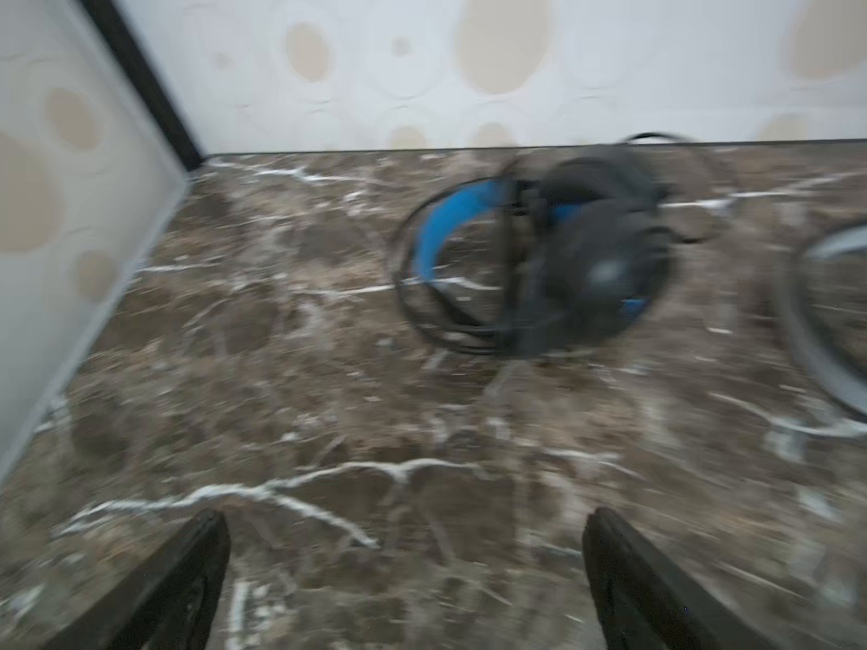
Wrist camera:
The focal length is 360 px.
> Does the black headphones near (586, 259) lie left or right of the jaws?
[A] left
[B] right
B
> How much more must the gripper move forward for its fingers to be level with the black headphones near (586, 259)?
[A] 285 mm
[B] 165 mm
B
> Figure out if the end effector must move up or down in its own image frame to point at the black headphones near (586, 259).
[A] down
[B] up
B
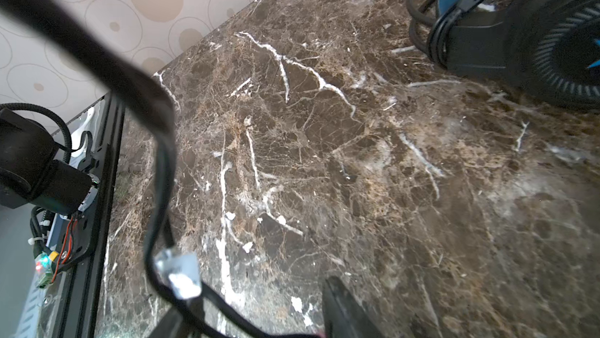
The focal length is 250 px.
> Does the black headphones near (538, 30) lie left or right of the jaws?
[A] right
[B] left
A
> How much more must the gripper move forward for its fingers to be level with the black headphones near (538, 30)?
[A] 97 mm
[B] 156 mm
A
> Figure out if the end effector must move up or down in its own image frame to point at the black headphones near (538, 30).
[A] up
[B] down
A
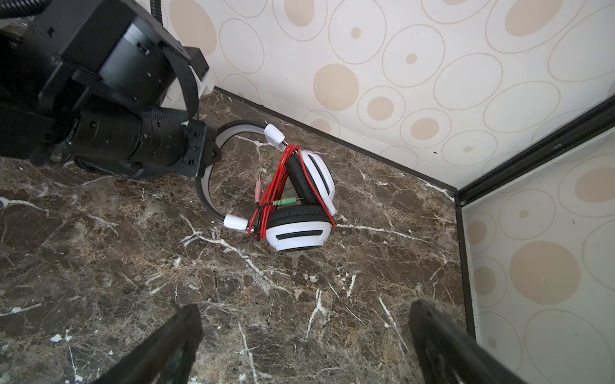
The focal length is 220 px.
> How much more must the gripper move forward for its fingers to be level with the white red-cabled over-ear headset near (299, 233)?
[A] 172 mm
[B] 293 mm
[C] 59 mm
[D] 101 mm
A
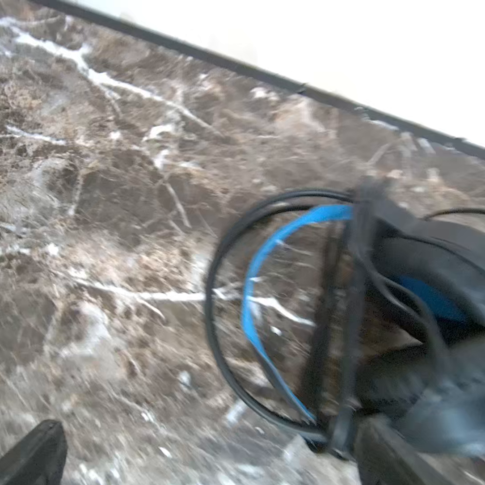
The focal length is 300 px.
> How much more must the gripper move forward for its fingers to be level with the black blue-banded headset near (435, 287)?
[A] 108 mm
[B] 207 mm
A
